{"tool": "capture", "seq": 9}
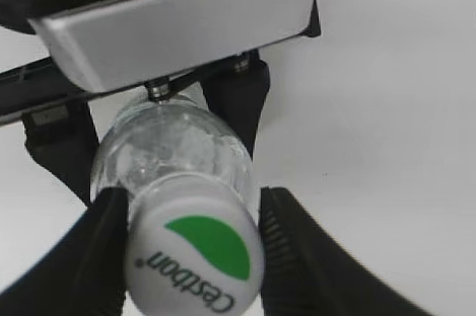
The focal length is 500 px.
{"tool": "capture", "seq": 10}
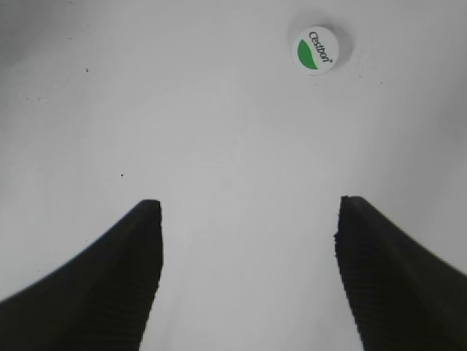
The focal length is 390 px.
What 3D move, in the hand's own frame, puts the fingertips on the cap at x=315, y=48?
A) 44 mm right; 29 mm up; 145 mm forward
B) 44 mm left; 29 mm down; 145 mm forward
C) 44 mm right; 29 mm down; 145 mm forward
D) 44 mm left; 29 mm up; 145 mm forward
A

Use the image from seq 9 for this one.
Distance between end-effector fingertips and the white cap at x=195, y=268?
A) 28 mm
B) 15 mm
B

